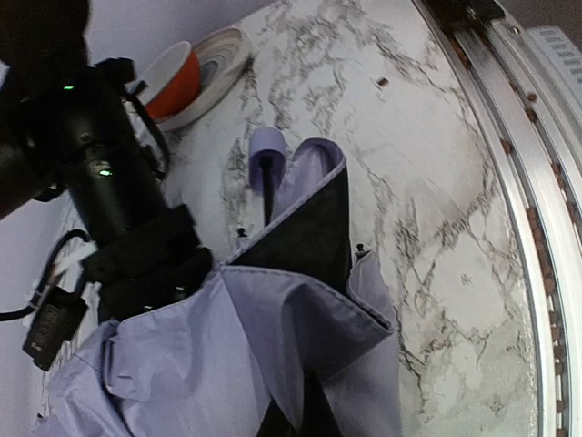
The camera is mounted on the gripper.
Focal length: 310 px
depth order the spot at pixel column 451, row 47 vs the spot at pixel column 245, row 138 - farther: spot at pixel column 245, row 138
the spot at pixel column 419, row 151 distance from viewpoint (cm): 19.9
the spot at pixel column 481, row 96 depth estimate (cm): 19.0
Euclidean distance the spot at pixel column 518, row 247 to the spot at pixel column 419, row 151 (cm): 9.3
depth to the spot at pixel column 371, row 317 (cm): 8.0
